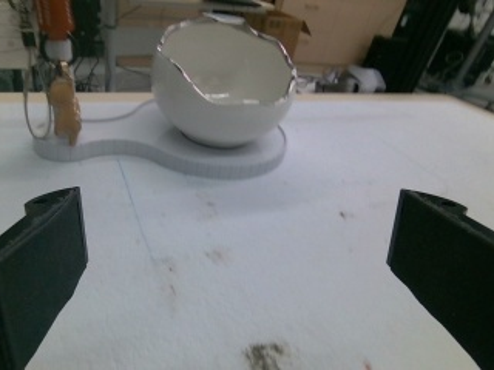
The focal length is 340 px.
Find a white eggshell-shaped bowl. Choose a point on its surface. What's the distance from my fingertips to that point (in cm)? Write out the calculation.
Where the fingertips would meet: pixel (234, 203), depth ~ 11.2 cm
White eggshell-shaped bowl: pixel (223, 68), depth ~ 35.8 cm
Forward = object depth - fingertip depth = 35.8 - 11.2 = 24.6 cm
Right of the fingertips ~ 1.1 cm
Down from the fingertips ~ -13.0 cm
Straight-line distance = sqrt(forward**2 + right**2 + down**2) = sqrt(24.6**2 + 1.1**2 + (-13.0)**2) = 27.8 cm
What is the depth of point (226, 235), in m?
0.24
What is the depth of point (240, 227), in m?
0.25
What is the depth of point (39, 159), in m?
0.29
